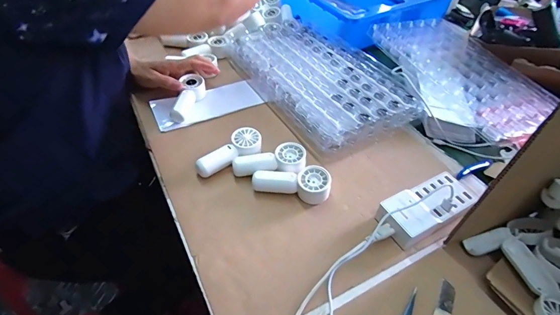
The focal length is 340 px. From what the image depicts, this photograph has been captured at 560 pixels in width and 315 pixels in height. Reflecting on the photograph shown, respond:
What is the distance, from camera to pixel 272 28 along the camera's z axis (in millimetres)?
782

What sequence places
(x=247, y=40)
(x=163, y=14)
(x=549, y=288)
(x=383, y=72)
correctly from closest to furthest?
(x=549, y=288) < (x=163, y=14) < (x=383, y=72) < (x=247, y=40)

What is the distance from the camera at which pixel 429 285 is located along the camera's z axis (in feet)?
1.32

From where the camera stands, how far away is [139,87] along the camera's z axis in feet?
2.13

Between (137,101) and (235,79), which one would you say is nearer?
(137,101)

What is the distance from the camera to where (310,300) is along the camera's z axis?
1.266 feet

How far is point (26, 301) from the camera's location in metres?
1.06

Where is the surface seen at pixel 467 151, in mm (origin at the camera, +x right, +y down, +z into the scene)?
(335, -10, 601)

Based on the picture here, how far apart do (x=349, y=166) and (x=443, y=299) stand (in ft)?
0.74

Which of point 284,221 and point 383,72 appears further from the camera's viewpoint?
point 383,72

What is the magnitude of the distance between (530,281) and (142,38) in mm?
865

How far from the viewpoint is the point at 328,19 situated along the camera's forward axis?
0.78 meters

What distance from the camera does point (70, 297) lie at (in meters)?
1.07

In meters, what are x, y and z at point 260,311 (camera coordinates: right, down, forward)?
(-0.022, 0.173, 0.378)

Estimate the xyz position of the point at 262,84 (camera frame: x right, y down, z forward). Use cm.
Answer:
(-3.3, -13.9, 64.2)

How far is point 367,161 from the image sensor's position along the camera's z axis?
0.54m

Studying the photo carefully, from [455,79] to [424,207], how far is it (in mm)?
342

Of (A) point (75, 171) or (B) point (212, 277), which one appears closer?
(B) point (212, 277)

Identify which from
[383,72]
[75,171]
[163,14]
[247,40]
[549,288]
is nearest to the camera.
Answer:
[549,288]

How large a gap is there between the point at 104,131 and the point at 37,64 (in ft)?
0.48

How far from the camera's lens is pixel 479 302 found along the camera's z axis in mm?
386

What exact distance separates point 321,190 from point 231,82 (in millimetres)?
341

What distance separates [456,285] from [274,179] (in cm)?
26.1
